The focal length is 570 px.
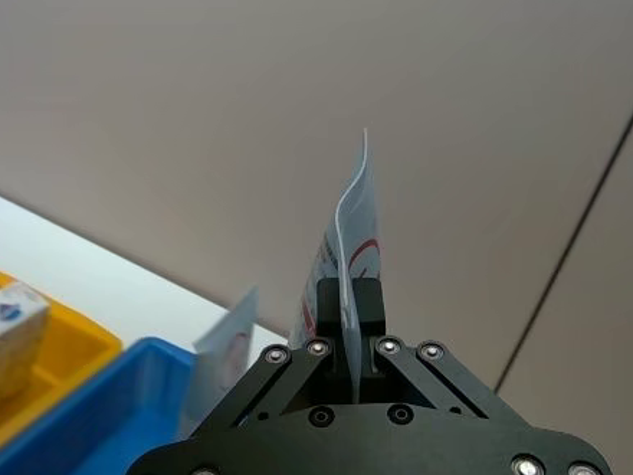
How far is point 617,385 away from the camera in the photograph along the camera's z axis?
448 mm

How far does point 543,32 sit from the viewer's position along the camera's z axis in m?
0.387

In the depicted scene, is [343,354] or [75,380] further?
[75,380]

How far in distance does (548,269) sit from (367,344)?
0.331 m

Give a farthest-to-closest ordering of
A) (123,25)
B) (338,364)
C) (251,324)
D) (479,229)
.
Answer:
(123,25), (479,229), (251,324), (338,364)

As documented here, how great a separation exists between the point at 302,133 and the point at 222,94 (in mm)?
84

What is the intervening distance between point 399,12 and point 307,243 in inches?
8.74

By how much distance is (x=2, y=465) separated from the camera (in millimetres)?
331

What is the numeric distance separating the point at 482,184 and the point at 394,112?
0.089 m

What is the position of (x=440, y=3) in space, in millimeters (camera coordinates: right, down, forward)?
(91, -172, 408)

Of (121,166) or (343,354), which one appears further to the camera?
(121,166)

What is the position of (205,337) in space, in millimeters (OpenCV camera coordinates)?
(-61, 55, 315)

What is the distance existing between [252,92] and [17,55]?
27.9 cm

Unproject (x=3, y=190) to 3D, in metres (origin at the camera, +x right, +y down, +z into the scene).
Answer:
(-0.373, -0.056, 0.678)

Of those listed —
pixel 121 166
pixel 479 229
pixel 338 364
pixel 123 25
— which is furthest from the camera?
pixel 121 166

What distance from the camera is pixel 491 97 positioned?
0.412 metres

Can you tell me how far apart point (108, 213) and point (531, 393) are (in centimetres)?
46.8

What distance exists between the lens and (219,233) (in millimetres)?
577

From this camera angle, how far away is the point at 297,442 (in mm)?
114

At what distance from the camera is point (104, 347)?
1.448ft

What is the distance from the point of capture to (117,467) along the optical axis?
0.421m

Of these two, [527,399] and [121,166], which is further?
[121,166]

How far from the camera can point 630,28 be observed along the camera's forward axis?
36.7cm
